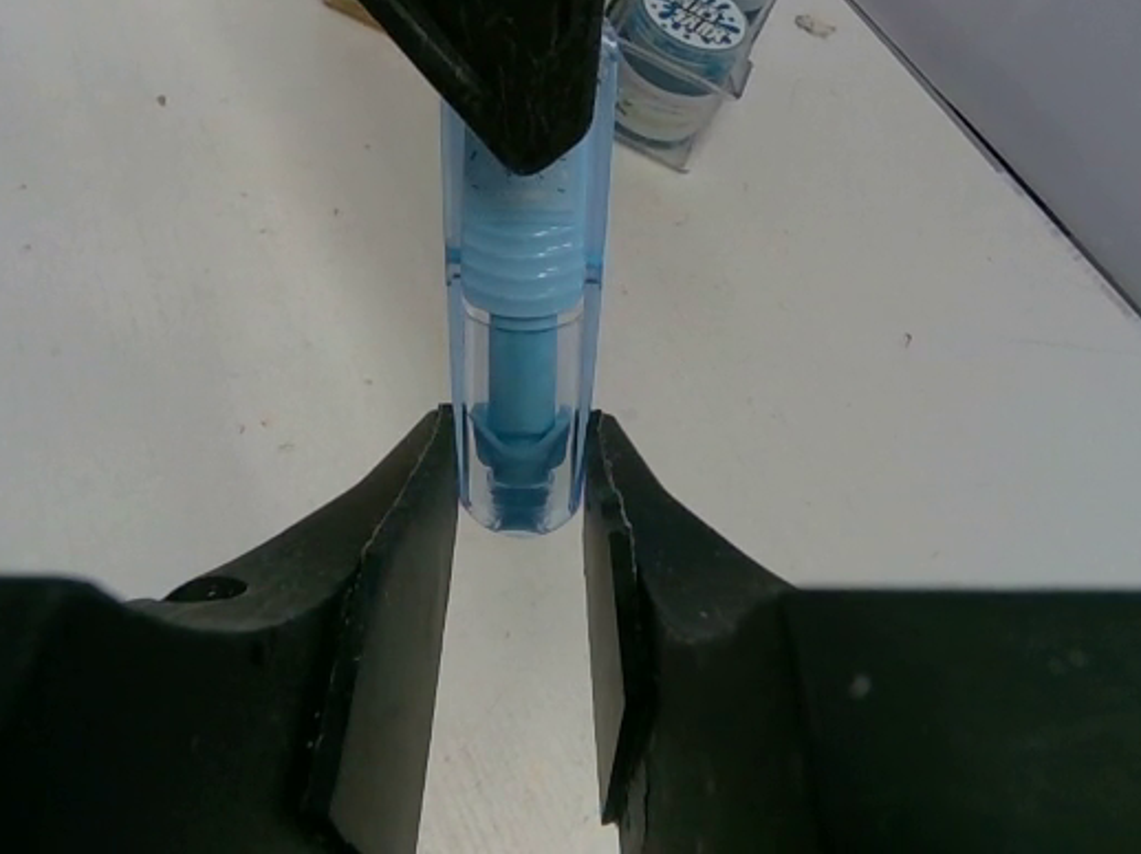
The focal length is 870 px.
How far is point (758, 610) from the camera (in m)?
0.040
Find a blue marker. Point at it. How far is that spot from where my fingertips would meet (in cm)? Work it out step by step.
Where the fingertips would meet: pixel (521, 435), depth ≈ 14.9 cm
Blue marker: pixel (525, 236), depth ≈ 12.9 cm
Ahead = object depth - fingertip depth = 12.9 - 14.9 = -2.0 cm
Right of the fingertips ≈ 0.1 cm
Down from the fingertips ≈ -3.2 cm
Distance = sqrt(ahead^2 + right^2 + down^2) = sqrt((-2.0)^2 + 0.1^2 + (-3.2)^2) = 3.8 cm
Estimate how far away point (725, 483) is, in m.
0.392
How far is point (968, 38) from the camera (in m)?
0.616
